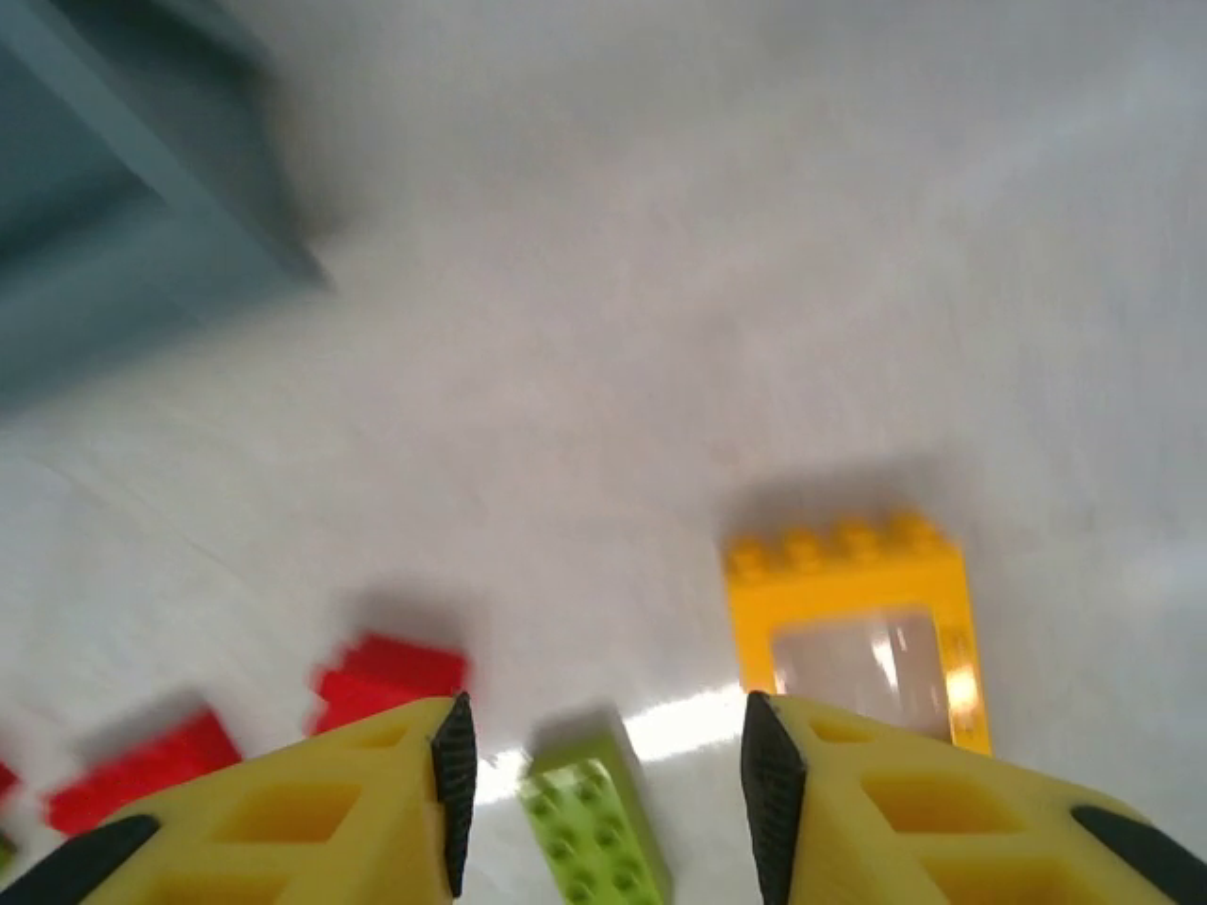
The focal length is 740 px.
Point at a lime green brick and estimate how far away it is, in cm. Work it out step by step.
Location: (579, 796)
Endpoints: (544, 851), (644, 813)
Apparent size = √((644 − 544)² + (851 − 813)²) = 107 px
Physical size ≈ 3.5 cm
Distance = focal length × physical size / apparent size = 740 × 3.5 / 107 = 24.2 cm
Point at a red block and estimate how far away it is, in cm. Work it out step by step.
Location: (195, 749)
Endpoints: (47, 822), (224, 733)
Apparent size = √((224 − 47)² + (822 − 733)²) = 198 px
Physical size ≈ 6.9 cm
Distance = focal length × physical size / apparent size = 740 × 6.9 / 198 = 25.8 cm
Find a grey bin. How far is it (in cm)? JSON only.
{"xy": [89, 236], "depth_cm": 18.5}
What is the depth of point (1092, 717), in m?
0.229
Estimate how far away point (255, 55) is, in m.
0.231
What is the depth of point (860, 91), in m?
0.212
